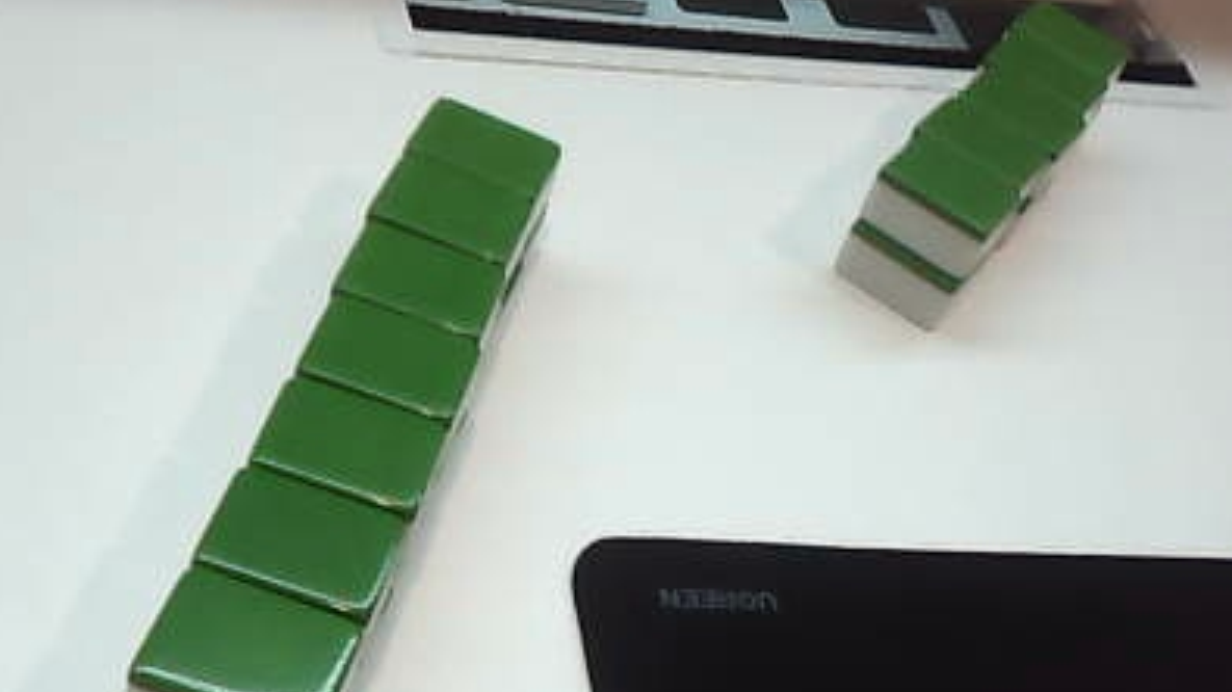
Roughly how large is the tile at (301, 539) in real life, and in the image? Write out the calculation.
Actual size ≈ 4.3 cm
Edge pixels: (216, 509), (390, 571)
Apparent size = sqrt((390 - 216)^2 + (571 - 509)^2) = 185 px
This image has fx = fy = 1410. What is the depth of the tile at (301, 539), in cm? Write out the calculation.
Distance from the camera = focal length * actual size / apparent size = 1410 * 4.3 / 185 = 32.8 cm
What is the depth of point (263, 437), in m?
0.349
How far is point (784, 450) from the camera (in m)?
0.455
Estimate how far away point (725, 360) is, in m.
0.476
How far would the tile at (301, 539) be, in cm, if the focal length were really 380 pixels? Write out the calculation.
Distance from the camera = focal length * actual size / apparent size = 380 * 4.3 / 185 = 8.8 cm
